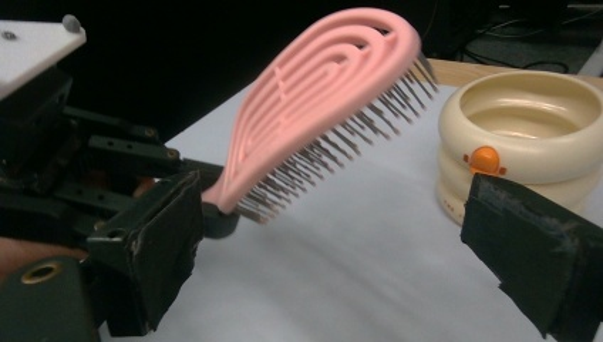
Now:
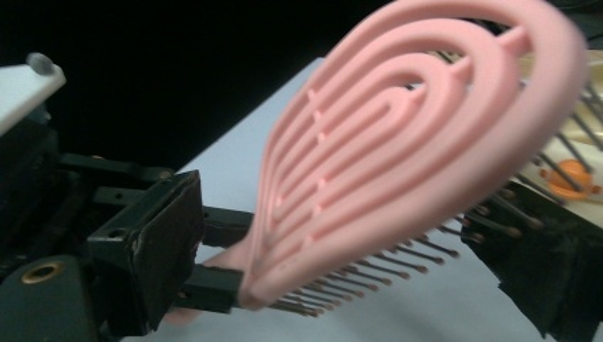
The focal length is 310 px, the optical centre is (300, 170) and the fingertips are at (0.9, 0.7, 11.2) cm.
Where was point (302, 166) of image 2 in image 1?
[268, 116]
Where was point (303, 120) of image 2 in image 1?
[271, 87]
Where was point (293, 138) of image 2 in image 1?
[263, 100]
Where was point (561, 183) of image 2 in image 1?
[478, 165]
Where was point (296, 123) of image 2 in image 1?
[265, 89]
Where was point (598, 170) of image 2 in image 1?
[504, 154]
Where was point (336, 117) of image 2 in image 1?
[293, 83]
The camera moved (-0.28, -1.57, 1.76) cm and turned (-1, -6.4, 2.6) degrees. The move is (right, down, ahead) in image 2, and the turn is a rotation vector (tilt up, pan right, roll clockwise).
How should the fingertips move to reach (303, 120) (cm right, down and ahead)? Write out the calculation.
Match in image 1: (271, 87)
Lens distortion: small
With the camera's turn undone = (271, 87) rotated by (1, 6.4, -2.6) degrees = (302, 82)
Shift in y = 82 - 120 = -38 px
Pixels from centre = 82 - 170 = -88 px
Depth = (focal length * move down - pixels from centre * move ahead) / shift = (310 * (-1.57) - (-88) * 1.76) / (-38) = (-486.7 - (-154.88)) / (-38) = -331.82 / (-38) = 8.7 cm
Right of the camera = (x - centre x) * depth / focal length = (303 - 300) * 8.7 / 310 = 0.1 cm
Down from the camera = (y - centre y) * depth / focal length = (120 - 170) * 8.7 / 310 = -1.4 cm
From the fingertips = (right, down, depth) - fingertips = (0.1, -1.4, 8.7) - (0.9, 0.7, 11.2) = (-0.8, -2.1, -2.5) cm
Would the fingertips close on that exact spot? no
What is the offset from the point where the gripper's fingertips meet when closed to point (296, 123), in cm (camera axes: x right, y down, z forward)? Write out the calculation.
Match in image 1: (265, 89)
Lens distortion: small
With the camera's turn undone = (265, 89) rotated by (1, 6.4, -2.6) degrees = (296, 85)
Shift in y = 85 - 123 = -38 px
Pixels from centre = 85 - 170 = -85 px
Depth = (focal length * move down - pixels from centre * move ahead) / shift = (310 * (-1.57) - (-85) * 1.76) / (-38) = (-486.7 - (-149.6)) / (-38) = -337.1 / (-38) = 8.9 cm
Right of the camera = (x - centre x) * depth / focal length = (296 - 300) * 8.9 / 310 = -0.1 cm
Down from the camera = (y - centre y) * depth / focal length = (123 - 170) * 8.9 / 310 = -1.3 cm
From the fingertips = (right, down, depth) - fingertips = (-0.1, -1.3, 8.9) - (0.9, 0.7, 11.2) = (-1.0, -2.0, -2.3) cm
Would the fingertips close on that exact spot? no
